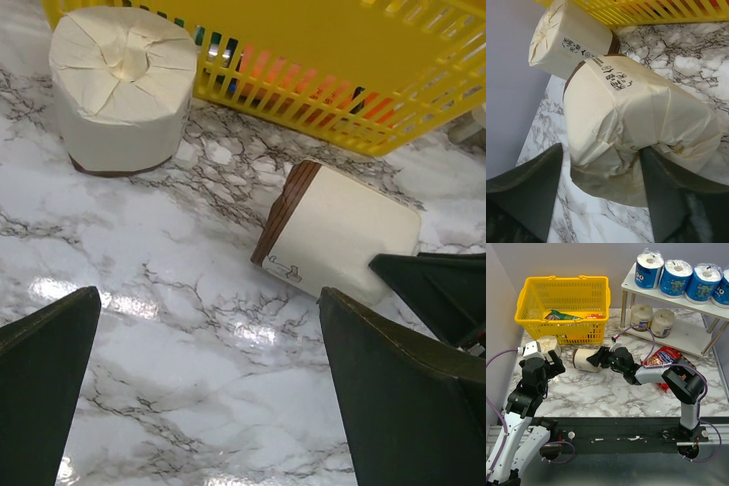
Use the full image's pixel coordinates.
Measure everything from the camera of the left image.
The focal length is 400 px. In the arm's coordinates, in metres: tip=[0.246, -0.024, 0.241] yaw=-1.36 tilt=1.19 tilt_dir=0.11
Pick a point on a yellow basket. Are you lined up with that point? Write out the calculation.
Yellow basket: at (424, 61)
Going straight down, the gripper lands at: (155, 341)
Gap right in the image: about 0.185 m
Gap up in the image: about 0.205 m
Image right, in the arm's axes = (cos(yaw), sin(yaw)) = (cos(-1.36), sin(-1.36)) = (0.209, -0.978)
Image up, in the arm's axes = (-sin(yaw), cos(yaw)) = (0.978, 0.209)
Move = gap right * image right + gap up * image up = 0.185 * (0.209, -0.978) + 0.205 * (0.978, 0.209) = (0.239, -0.138) m
Goal = tip + move = (0.246, -0.024) + (0.239, -0.138) = (0.485, -0.162) m
Distance to move = sqrt(0.239^2 + (-0.138)^2) = 0.276 m
Lined up (within 0.02 m)? 0.276 >= 0.02, so no
